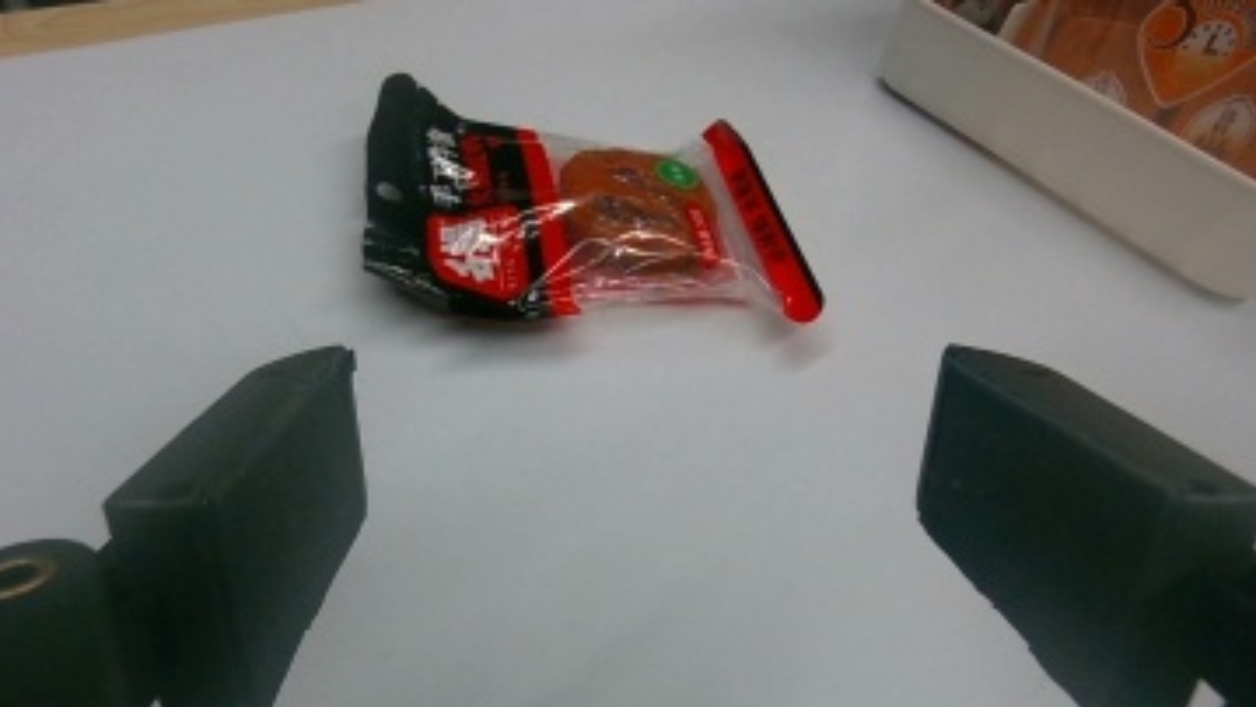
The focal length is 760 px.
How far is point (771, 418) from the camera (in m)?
0.247
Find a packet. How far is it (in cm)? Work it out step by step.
Position in the image: (537, 225)
Opposite edges: (368, 184), (800, 251)
Span in pixels = sqrt((800 - 368)^2 + (251 - 184)^2) = 437 px
True span ≈ 15.3 cm
Distance from the camera = focal length * true span / span in pixels = 760 * 15.3 / 437 = 26.6 cm
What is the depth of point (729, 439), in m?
0.238
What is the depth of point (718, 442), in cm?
23.6
